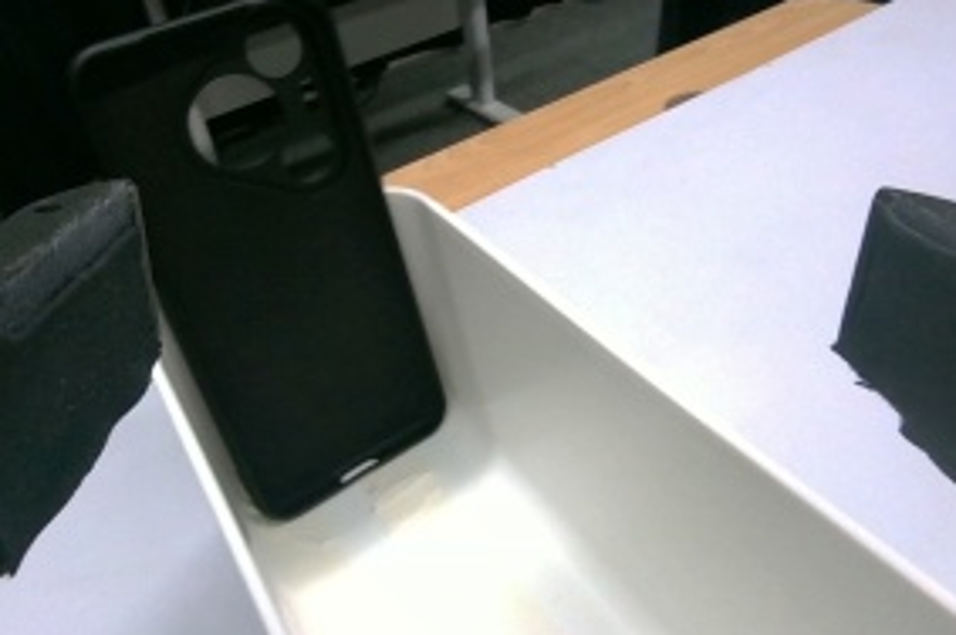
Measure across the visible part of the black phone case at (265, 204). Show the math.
Physical span ~ 16.4 cm
Opposite edges: (184, 17), (377, 463)
Span in the image = sqrt((377 - 184)**2 + (463 - 17)**2) = 486 px
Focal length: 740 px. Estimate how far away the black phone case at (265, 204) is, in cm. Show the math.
Depth = focal length * physical span / span in the image = 740 * 16.4 / 486 = 25.0 cm
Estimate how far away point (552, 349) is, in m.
0.20
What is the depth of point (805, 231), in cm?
35.9
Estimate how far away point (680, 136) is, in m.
0.45
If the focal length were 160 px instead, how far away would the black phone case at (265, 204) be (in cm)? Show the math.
Depth = focal length * physical span / span in the image = 160 * 16.4 / 486 = 5.4 cm
